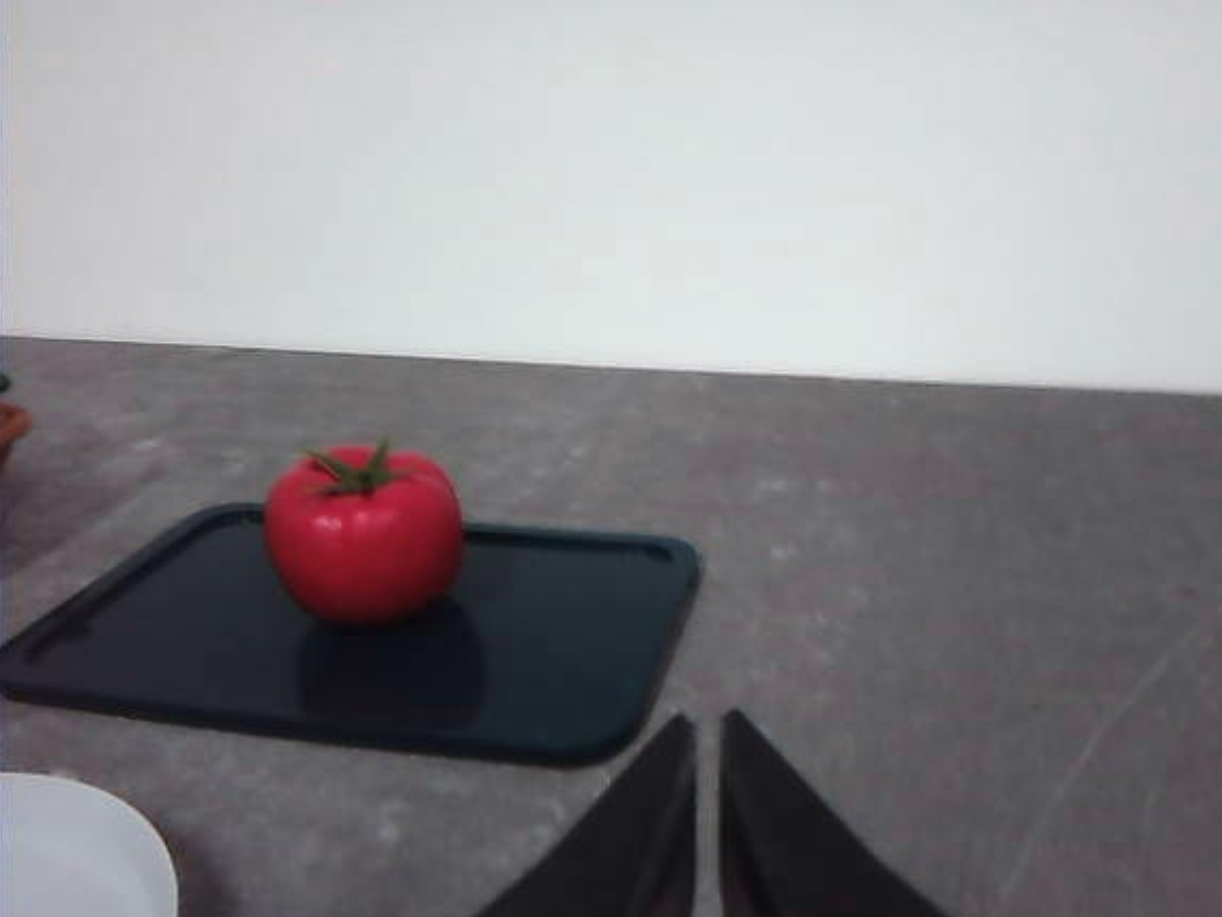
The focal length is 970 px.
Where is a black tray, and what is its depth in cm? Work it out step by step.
Position in the image: (535, 664)
Edge pixels: (58, 607), (668, 655)
Size in the image = √((668 - 58)² + (655 - 607)²) = 612 px
True size ≈ 26.9 cm
Depth = focal length · true size / size in the image = 970 · 26.9 / 612 = 42.6 cm
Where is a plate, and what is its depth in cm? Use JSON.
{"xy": [91, 890], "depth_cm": 28.9}
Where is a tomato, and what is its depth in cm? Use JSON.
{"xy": [364, 520], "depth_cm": 38.0}
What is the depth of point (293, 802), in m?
0.33
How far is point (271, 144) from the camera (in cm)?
71.7
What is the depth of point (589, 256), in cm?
71.0
